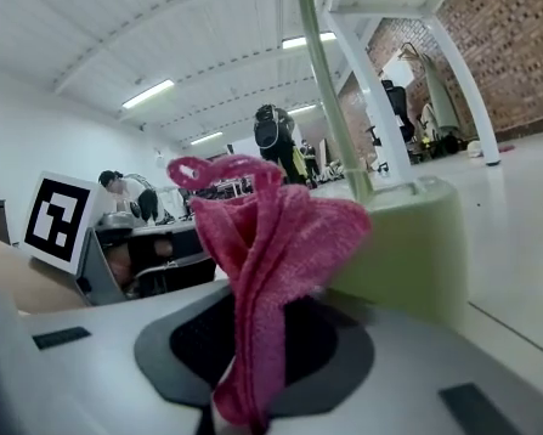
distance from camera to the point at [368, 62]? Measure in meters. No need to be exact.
0.41 meters.

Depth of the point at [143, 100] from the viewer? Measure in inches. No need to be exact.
117 inches or so.

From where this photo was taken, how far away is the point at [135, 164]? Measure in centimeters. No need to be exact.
It's roughly 363 centimeters from the lens.

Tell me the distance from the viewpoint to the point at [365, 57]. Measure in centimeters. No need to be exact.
I'd say 41 centimeters.

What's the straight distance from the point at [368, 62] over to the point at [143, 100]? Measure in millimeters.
The distance is about 4527 millimeters.

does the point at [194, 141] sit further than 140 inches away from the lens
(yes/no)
yes

